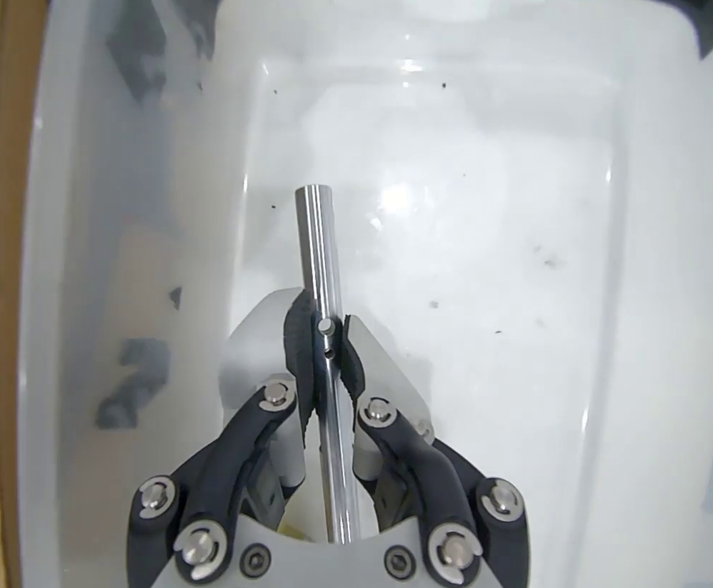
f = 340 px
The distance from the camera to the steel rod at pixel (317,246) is 12.2 cm.
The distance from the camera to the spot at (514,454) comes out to 15.7 cm.
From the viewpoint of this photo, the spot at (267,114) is 16.3 cm away.
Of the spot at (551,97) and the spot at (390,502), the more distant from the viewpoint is the spot at (551,97).
